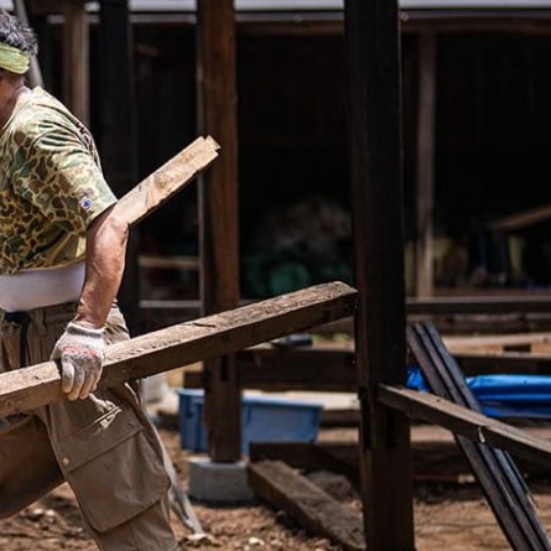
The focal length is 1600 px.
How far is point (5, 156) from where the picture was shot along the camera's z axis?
4.24 metres

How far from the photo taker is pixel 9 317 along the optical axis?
4.38 meters

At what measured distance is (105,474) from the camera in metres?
4.20

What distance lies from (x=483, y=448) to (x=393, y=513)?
1.74 ft

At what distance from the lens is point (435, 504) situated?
7366 mm

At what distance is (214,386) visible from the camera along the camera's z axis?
756 cm

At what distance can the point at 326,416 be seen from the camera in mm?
8290

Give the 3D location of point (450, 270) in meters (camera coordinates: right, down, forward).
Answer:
(1.83, -0.05, 16.96)

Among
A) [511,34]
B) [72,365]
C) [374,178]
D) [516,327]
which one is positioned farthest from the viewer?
[511,34]

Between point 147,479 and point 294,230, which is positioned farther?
point 294,230

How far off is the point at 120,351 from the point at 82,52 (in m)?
5.48

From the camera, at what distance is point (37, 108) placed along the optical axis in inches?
169

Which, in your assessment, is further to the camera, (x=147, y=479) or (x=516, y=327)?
(x=516, y=327)

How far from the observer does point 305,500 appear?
22.4ft

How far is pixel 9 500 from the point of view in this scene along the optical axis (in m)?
4.42

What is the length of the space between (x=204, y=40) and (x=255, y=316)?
10.9ft

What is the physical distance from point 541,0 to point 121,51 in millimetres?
8652

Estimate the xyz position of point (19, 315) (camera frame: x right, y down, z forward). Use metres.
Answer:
(-0.70, 0.11, 4.36)

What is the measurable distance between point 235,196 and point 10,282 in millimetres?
3225

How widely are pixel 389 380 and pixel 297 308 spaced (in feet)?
4.97

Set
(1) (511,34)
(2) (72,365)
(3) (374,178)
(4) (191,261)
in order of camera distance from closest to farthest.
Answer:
(2) (72,365)
(3) (374,178)
(4) (191,261)
(1) (511,34)

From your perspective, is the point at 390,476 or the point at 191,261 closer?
the point at 390,476

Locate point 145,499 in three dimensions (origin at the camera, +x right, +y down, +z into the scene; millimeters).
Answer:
(-345, 594, 4232)
